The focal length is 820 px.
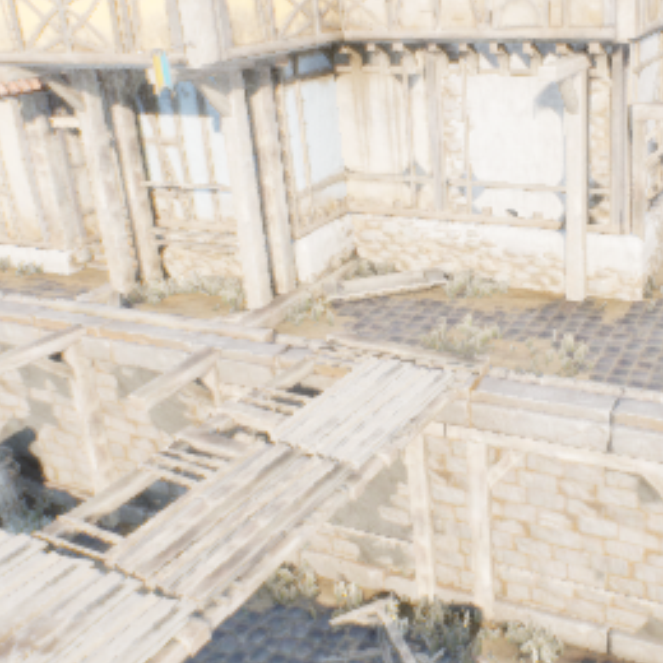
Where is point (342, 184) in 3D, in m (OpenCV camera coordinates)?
(0.28, -2.57, 14.16)

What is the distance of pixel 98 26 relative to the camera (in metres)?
10.8

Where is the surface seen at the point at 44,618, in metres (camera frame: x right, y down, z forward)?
(-2.14, 2.21, 7.43)

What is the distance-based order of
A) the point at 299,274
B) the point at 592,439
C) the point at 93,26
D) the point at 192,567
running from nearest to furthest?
the point at 192,567, the point at 592,439, the point at 93,26, the point at 299,274

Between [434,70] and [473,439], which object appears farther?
[434,70]

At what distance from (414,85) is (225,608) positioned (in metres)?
8.45

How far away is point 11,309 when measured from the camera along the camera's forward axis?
46.8 ft

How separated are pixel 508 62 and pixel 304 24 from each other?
3030 millimetres

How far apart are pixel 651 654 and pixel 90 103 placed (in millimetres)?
10996

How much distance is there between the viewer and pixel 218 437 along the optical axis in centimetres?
963

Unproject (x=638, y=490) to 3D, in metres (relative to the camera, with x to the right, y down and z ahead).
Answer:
(3.61, 1.86, 9.27)

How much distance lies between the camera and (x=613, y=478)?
9.38 metres

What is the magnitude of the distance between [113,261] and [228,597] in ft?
26.2

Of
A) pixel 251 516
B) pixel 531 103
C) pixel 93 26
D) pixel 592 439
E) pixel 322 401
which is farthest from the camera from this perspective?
pixel 531 103

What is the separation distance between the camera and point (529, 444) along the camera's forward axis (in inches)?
381

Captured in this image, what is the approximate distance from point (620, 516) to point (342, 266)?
645cm

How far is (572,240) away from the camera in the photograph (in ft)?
38.7

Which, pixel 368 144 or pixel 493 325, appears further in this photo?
pixel 368 144

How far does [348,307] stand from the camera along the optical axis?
1308cm

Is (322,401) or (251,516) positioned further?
(322,401)

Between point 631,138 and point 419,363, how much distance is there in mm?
4574

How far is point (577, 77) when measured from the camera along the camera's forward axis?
10743mm

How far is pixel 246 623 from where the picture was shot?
1206 centimetres
